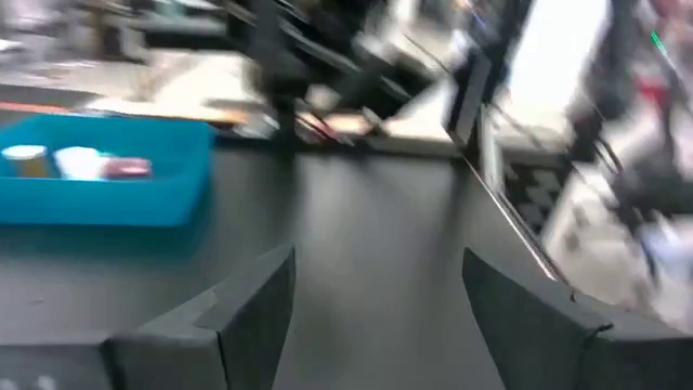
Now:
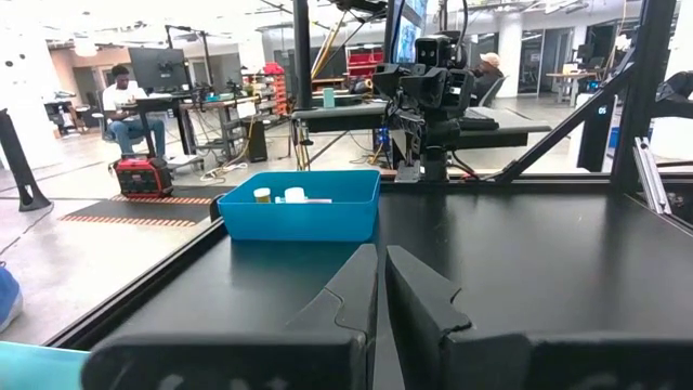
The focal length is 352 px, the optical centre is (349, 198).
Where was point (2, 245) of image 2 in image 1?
out of view
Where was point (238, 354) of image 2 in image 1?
on the gripper
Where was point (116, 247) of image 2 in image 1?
out of view
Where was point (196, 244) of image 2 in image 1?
out of view
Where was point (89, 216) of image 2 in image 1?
out of view
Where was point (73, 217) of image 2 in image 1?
out of view
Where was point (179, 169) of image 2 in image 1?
out of view
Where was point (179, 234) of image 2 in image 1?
out of view
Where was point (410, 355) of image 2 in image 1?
on the gripper
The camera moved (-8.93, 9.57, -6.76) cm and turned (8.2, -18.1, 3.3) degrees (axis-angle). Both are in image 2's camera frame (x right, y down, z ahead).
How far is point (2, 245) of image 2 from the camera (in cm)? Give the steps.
Match in image 1: out of view, so can't triangulate
Estimated depth ~ 225.3 cm
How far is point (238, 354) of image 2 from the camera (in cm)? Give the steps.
Match in image 1: it moves with the camera, so can't triangulate
Estimated depth ~ 3.5 cm
